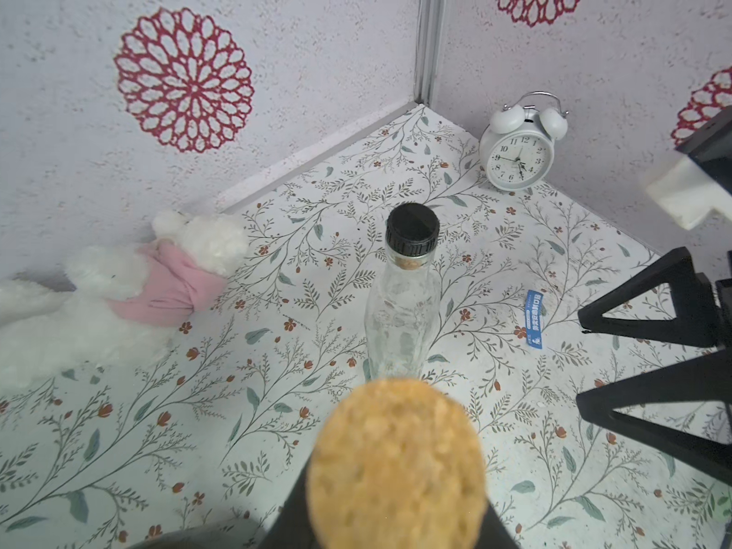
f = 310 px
left or right to line up w/ the black cap near [412, 222]?
Right, that's it.
how much do we shift the wrist sideways to center the fingers on the plush toy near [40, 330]
Roughly 33.9 cm to the left.
How far does the arm still need to advance before the fingertips are even with the black cap near [412, 222]?
Around 9.3 cm forward.
Is the target, the blue label near [535, 298], left or right of where the fingers are?
Looks like right.
